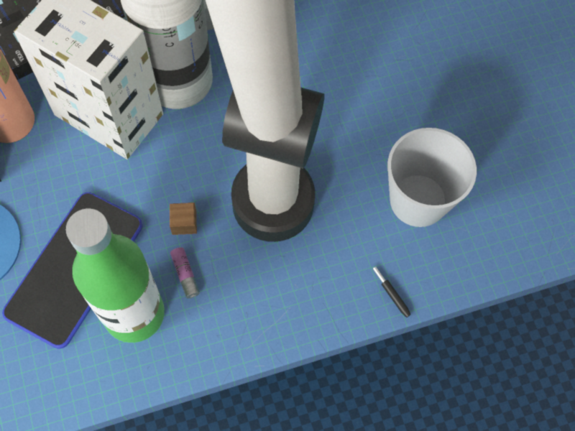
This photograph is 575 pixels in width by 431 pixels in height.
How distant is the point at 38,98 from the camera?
3.030 ft

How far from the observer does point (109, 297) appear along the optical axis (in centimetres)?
69.2

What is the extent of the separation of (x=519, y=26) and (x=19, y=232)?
58.9cm

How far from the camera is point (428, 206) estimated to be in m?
0.798

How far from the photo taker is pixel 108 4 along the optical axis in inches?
37.10

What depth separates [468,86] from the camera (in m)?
0.939

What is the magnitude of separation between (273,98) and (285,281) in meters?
0.306

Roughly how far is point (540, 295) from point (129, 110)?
46.06 inches

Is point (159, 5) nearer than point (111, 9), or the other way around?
point (159, 5)

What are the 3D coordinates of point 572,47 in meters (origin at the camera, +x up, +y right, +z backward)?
(0.188, 0.319, -0.960)

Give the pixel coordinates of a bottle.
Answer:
[114, 278]

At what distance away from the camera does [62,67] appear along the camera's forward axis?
77.6 centimetres

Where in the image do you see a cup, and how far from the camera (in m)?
(429, 175), 0.889 m

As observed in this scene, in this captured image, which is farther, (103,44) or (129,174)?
(129,174)

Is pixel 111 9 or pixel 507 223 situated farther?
pixel 111 9

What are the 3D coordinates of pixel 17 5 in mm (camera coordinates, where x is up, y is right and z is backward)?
(230, -296, -940)

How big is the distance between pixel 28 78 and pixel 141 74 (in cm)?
18.3

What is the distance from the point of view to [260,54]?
1.650 ft

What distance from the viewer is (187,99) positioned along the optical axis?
2.981 ft
